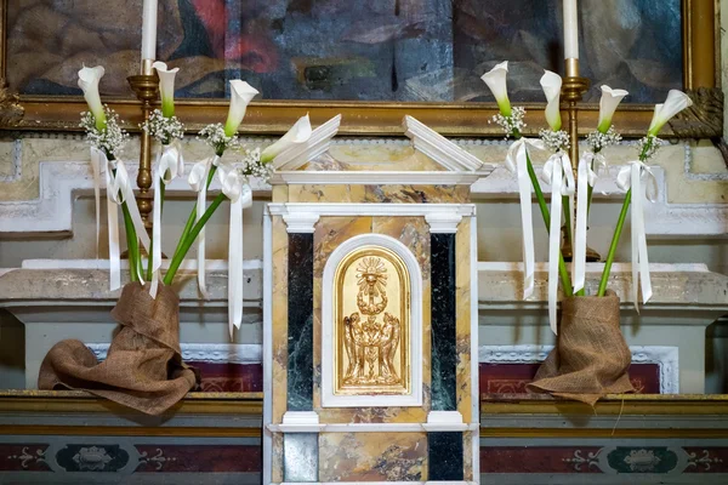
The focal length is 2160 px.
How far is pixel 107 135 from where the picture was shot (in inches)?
276

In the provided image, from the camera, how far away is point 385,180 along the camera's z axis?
6.74 m

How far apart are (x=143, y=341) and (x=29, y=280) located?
1.97 ft

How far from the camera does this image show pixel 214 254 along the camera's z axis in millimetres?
8536

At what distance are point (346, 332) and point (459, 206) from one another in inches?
20.9

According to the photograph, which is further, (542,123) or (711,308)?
(542,123)

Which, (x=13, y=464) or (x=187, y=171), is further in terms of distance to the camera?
(x=187, y=171)

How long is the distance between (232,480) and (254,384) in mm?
783

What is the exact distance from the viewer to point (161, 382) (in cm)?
658

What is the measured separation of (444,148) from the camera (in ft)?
22.1

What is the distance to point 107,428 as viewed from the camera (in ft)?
21.8

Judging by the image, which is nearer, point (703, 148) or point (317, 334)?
point (317, 334)

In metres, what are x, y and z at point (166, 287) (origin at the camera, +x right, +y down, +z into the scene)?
(-0.63, 0.15, 6.95)

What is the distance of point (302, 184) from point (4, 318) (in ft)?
6.72

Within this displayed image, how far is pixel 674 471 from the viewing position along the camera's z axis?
678 centimetres

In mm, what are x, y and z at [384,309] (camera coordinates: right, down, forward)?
(63, 211, 6752)

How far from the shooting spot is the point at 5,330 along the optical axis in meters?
8.36

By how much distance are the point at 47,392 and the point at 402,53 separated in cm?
283

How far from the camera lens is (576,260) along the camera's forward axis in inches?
276

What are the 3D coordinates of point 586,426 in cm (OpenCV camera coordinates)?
(70, 57, 675)

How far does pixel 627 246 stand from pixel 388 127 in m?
1.07
